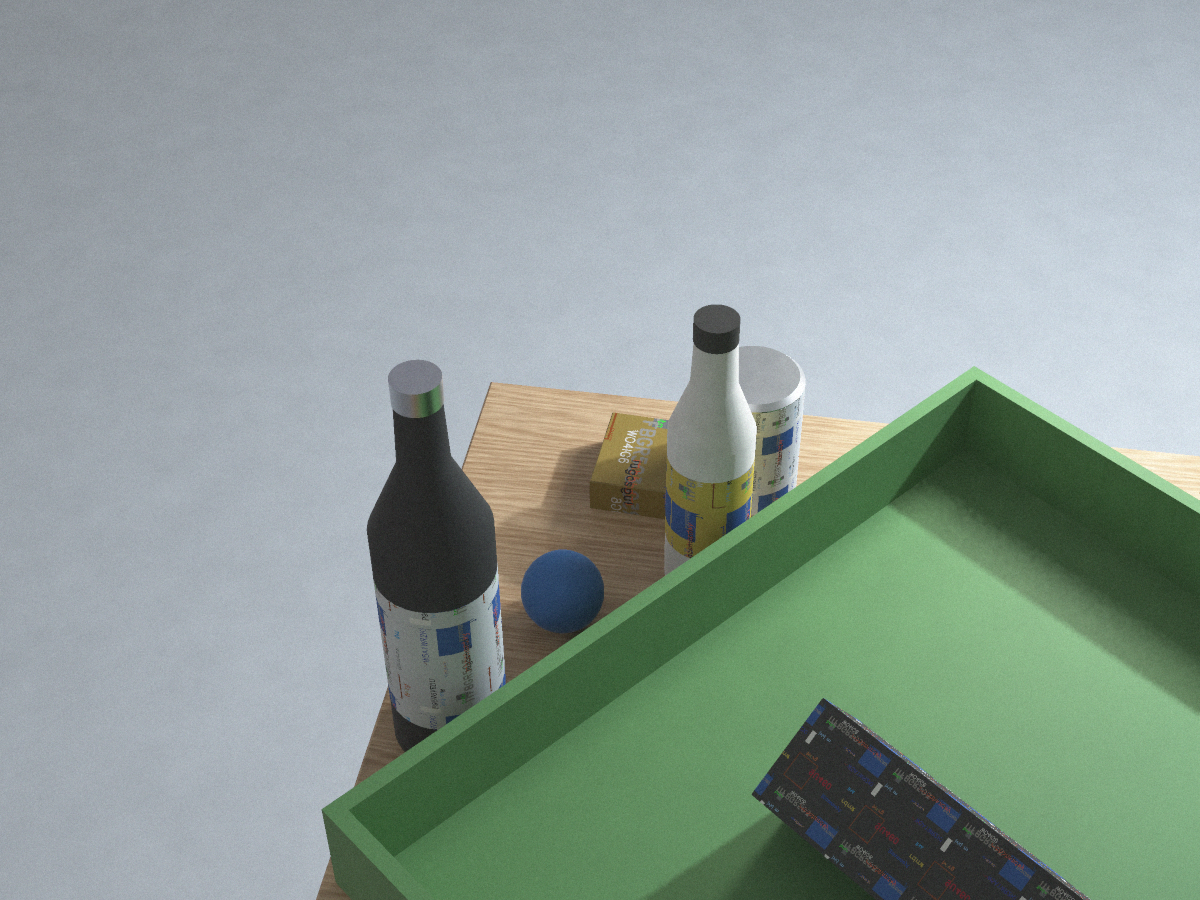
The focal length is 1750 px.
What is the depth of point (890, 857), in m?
0.999
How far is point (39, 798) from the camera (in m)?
1.886
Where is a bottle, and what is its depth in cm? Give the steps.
Position in the image: (433, 568)
Endpoints: (371, 560), (495, 543)
Size in pixels = sqrt((495 - 371)**2 + (560 - 543)**2) = 125 px
Physical size ~ 7.3 cm
Depth = focal length * physical size / size in pixels = 1750 * 7.3 / 125 = 102.2 cm
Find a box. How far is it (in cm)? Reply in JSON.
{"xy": [631, 467], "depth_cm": 130.8}
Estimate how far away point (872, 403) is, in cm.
235.4
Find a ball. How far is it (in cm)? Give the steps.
Position in the image: (562, 591)
Endpoints: (521, 591), (603, 591)
Size in pixels = 603 - 521 = 82 px
Physical size ~ 5.6 cm
Depth = focal length * physical size / size in pixels = 1750 * 5.6 / 82 = 119.5 cm
